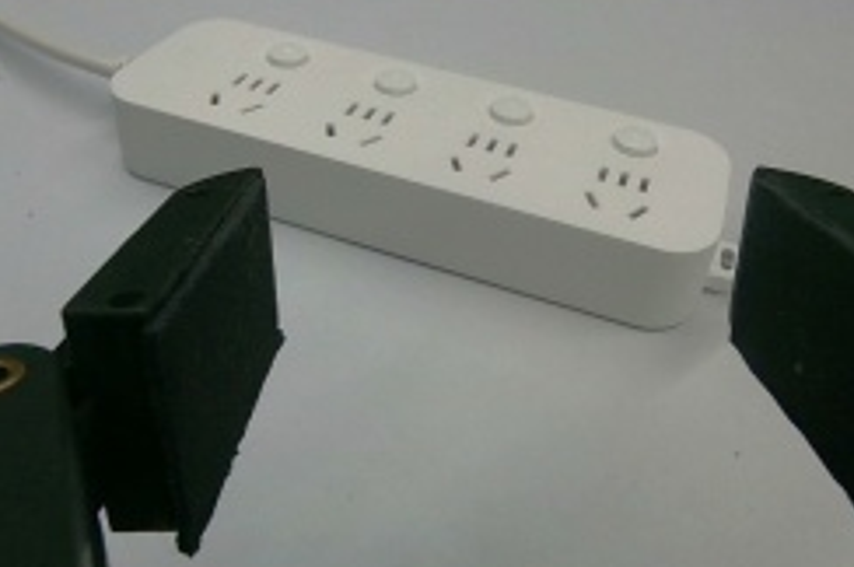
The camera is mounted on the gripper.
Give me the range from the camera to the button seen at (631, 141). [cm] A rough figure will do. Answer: Approx. 25 centimetres
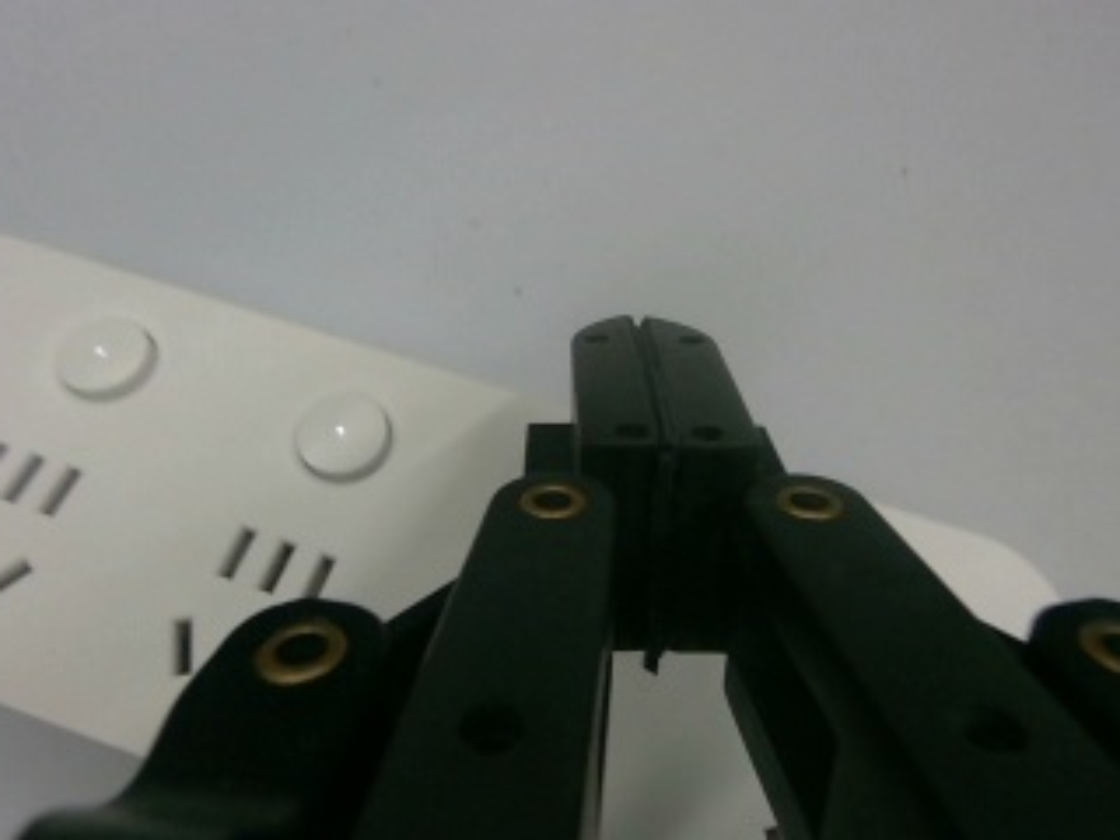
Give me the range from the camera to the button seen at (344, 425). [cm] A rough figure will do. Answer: Approx. 12 centimetres
